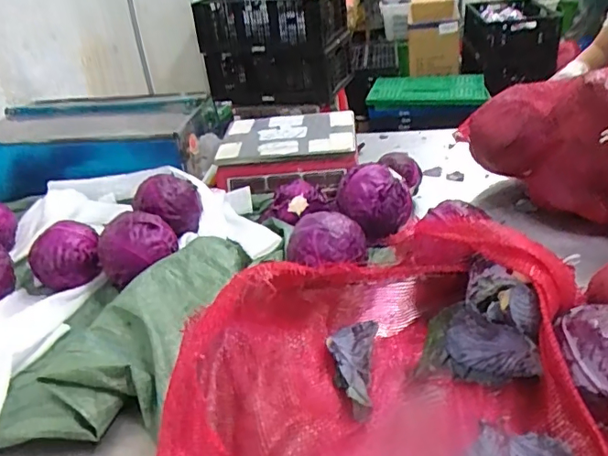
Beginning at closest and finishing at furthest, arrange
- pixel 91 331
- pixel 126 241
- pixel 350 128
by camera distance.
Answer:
1. pixel 91 331
2. pixel 126 241
3. pixel 350 128

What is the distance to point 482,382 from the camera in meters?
0.694

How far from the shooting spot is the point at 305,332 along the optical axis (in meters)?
0.773

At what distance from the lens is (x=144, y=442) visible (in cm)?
67.3

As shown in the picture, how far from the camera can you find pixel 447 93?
2779 millimetres

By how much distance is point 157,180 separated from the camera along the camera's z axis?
101.3cm

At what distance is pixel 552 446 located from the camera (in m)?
0.555

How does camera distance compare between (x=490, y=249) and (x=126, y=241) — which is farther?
(x=126, y=241)

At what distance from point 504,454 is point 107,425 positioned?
0.480 meters

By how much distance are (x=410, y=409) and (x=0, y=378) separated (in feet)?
1.904

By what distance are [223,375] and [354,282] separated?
0.236 metres

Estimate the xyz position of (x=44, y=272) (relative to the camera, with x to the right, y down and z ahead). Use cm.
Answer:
(-46.3, 7.9, 94.8)

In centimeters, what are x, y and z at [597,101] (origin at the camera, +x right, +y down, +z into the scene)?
(49.2, -21.3, 89.1)

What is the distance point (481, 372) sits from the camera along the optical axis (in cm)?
69.6

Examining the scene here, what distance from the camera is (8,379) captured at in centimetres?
77.3

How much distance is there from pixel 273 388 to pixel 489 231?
1.134 feet

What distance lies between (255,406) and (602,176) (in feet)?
2.337

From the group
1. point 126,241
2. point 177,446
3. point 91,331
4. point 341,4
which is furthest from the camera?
point 341,4

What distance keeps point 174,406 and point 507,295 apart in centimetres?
40.4

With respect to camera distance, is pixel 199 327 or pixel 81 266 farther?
pixel 81 266

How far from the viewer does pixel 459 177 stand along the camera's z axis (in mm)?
1154

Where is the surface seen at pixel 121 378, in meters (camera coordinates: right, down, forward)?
(-0.242, 0.199, 0.703)

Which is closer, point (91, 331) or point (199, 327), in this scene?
point (199, 327)
